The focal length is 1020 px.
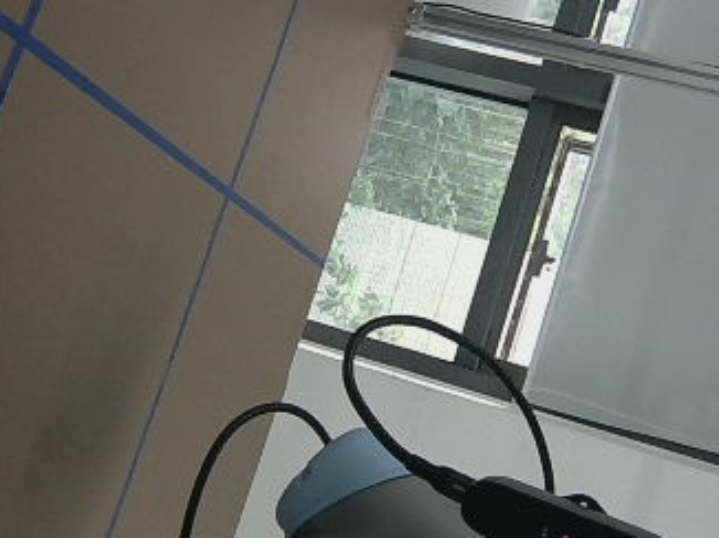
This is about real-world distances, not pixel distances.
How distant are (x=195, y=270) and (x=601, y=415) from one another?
5.707 ft

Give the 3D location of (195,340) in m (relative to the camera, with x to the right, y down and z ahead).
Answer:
(-0.171, 0.075, 1.081)

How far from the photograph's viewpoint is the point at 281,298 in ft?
4.259

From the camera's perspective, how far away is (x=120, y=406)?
965 mm

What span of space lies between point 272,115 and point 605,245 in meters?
1.668

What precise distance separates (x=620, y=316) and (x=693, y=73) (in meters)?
1.289

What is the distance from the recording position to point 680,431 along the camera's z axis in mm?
2499

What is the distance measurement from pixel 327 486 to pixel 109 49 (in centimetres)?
41.2

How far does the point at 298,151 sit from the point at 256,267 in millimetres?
147

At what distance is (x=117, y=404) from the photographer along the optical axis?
95.8 cm

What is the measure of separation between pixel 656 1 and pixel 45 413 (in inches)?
91.70

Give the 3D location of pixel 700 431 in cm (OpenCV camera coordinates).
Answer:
(83.7, 39.9, 248.8)

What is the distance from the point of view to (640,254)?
2582 millimetres

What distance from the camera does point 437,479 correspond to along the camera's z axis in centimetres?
43.0

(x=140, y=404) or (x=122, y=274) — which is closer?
(x=122, y=274)

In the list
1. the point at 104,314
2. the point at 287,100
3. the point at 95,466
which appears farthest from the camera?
the point at 287,100

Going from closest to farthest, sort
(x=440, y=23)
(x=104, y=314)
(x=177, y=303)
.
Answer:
(x=104, y=314) < (x=177, y=303) < (x=440, y=23)

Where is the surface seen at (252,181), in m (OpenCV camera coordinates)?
(-0.115, -0.094, 1.108)

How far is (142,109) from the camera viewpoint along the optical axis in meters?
0.844

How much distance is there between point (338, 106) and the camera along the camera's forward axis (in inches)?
51.30

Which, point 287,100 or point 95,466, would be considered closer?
point 95,466

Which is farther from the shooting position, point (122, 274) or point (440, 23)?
point (440, 23)

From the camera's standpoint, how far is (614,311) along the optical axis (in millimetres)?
2577
